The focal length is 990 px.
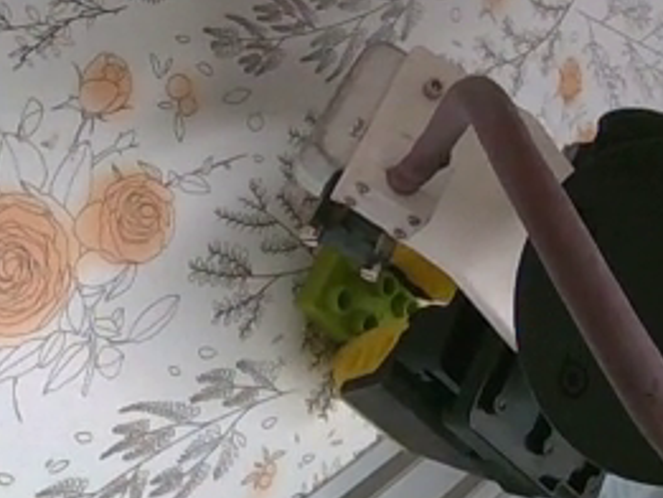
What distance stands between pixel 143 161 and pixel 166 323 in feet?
0.16

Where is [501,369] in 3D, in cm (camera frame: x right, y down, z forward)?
(4.4, 3.1, 26.2)

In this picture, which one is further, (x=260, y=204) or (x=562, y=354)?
(x=260, y=204)

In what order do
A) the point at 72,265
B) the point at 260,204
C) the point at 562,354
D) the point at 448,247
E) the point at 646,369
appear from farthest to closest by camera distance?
the point at 260,204, the point at 72,265, the point at 448,247, the point at 562,354, the point at 646,369

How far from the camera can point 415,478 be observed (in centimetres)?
38.9

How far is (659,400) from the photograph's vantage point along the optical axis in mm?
135

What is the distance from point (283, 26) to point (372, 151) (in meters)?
0.10

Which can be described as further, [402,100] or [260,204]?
[260,204]

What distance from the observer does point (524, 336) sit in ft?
0.60

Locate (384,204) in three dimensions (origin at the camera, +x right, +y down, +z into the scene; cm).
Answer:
(1.3, -1.1, 24.5)

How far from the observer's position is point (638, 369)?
0.14 metres

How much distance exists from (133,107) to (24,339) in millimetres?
72

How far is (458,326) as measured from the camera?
27.4 cm

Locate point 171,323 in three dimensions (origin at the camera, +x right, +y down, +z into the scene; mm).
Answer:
(-48, 22, 301)

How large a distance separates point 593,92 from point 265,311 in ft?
0.74

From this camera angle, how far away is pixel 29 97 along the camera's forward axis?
0.26 metres

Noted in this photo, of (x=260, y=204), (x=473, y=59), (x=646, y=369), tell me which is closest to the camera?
(x=646, y=369)

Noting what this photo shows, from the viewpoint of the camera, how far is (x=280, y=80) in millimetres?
328

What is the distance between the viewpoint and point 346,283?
34.0 cm

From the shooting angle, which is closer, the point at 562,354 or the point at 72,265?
the point at 562,354

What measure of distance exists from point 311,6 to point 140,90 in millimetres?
78

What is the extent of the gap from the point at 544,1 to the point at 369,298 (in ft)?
0.59

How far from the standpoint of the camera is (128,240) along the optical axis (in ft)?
0.94
